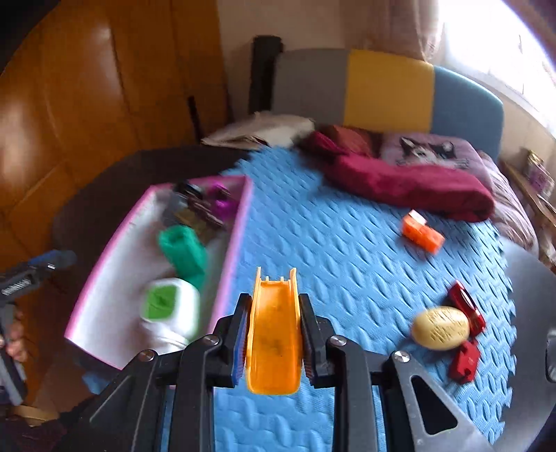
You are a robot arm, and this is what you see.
the cream oval case at (440, 327) further than 7 centimetres from cam
yes
What's the range from the camera to the blue foam mat at (330, 250)? Answer in a sentence.
The blue foam mat at (330, 250) is at a depth of 25.0 centimetres.
If I'm looking through this camera, how far away is the spot at pixel (221, 299)? Answer in a sentence.
The distance from the camera to the spot at pixel (221, 299) is 18.0 centimetres.
